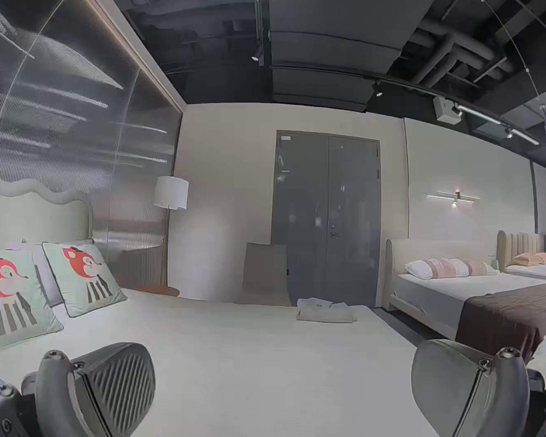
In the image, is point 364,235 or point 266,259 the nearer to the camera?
point 266,259

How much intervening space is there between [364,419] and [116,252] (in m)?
2.232

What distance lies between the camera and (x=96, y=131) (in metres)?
1.495

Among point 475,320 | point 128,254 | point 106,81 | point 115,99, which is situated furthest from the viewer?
point 128,254

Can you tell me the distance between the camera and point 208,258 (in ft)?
9.430

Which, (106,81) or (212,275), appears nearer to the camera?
(106,81)

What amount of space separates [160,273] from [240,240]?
1097mm

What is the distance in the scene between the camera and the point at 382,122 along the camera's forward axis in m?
3.048

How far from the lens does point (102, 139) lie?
158.0cm

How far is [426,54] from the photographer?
7.741 ft

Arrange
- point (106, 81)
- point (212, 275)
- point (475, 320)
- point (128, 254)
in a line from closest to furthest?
point (475, 320)
point (106, 81)
point (128, 254)
point (212, 275)

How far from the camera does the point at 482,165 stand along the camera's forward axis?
2937 mm

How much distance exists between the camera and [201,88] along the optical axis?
10.258 feet

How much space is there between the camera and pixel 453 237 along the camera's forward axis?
2.842 m

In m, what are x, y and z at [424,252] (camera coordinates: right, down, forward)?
(1.977, 0.430, 2.633)

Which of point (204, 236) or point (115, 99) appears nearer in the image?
point (115, 99)

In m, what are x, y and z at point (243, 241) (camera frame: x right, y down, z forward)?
(-0.371, 0.290, 2.914)

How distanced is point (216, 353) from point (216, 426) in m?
0.361

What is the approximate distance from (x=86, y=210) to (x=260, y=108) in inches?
99.76

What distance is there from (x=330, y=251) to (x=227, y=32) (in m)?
3.431

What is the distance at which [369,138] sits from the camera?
302.8 cm

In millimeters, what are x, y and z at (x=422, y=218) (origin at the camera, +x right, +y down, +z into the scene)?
(2112, -23, 2884)

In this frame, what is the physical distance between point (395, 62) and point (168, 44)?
3525 millimetres
